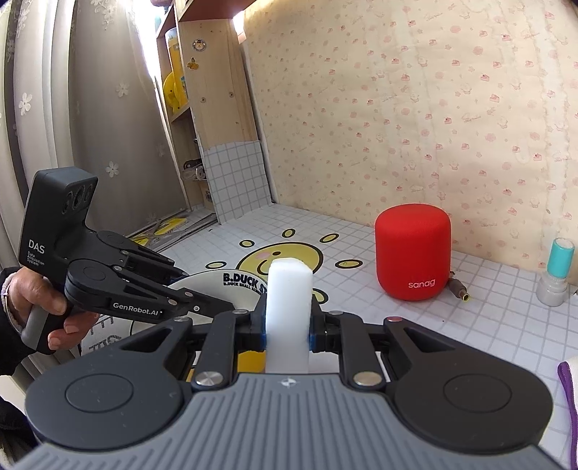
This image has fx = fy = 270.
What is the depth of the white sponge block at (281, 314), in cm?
9.8
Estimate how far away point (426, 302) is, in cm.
23.6
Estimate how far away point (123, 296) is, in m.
0.152
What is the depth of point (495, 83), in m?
0.179
